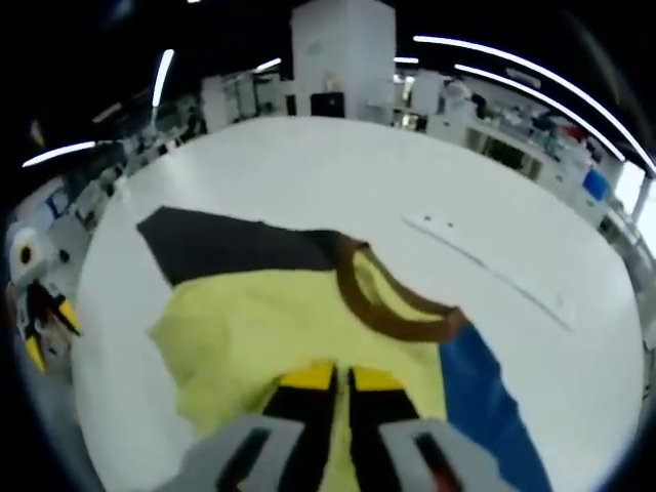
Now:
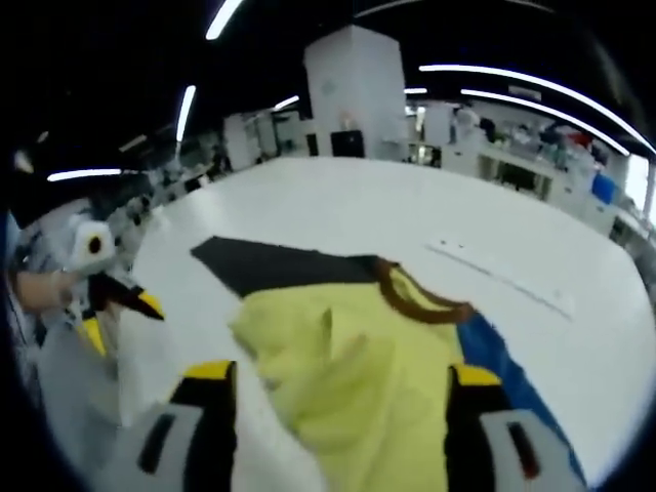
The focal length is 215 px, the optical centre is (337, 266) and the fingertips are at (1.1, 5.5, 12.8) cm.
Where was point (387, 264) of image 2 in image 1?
[352, 245]
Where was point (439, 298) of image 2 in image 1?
[419, 299]
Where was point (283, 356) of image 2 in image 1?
[197, 383]
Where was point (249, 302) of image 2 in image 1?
[177, 296]
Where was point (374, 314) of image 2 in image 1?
[327, 320]
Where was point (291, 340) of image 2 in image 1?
[214, 358]
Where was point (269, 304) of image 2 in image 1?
[194, 302]
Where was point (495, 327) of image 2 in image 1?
[488, 342]
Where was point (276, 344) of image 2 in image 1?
[196, 365]
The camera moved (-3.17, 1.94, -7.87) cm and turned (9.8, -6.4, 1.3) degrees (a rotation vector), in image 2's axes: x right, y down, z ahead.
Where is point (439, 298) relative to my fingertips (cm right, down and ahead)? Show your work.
In image 1: (419, 299)
Lens distortion: small
With the camera's turn undone = (419, 299) rotated by (-9.8, 6.4, -1.3) degrees = (453, 339)
Shift in y = 339 − 298 = 41 px
Pixels from centre = 339 − 266 = 73 px
Depth = (focal length × move down − pixels from centre × move ahead) / shift = (215 × 1.94 − 73 × (-7.87)) / 41 = (417.1 − (-574.51)) / 41 = 991.61 / 41 = 24.2 cm
Right of the camera ≈ 12.5 cm
Down from the camera ≈ 4.0 cm
From the fingertips = (right, down, depth) − fingertips = (12.5, 4.0, 24.2) − (1.1, 5.5, 12.8) = (11.4, -1.5, 11.4) cm
Would closing now pinch that exact spot? no
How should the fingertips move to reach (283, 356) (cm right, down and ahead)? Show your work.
In image 1: (197, 383)
Lens distortion: too large to triangulate
Estimated depth ≈ 19.0 cm
Right of the camera ≈ -5.2 cm
Down from the camera ≈ 8.6 cm
From the fingertips = (right, down, depth) − fingertips = (-5.2, 8.6, 19.0) − (1.1, 5.5, 12.8) = (-6.3, 3.1, 6.2) cm
Would closing now pinch that exact spot? no
